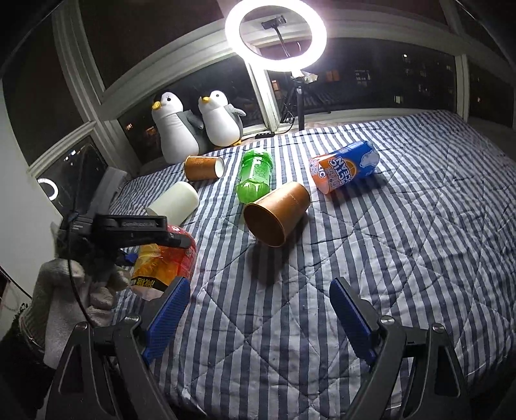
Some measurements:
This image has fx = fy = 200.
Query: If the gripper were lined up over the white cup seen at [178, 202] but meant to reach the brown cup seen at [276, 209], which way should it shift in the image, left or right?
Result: right
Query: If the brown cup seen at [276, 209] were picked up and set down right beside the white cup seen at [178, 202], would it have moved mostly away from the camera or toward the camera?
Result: away from the camera
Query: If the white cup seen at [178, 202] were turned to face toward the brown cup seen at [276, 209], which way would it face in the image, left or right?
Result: right
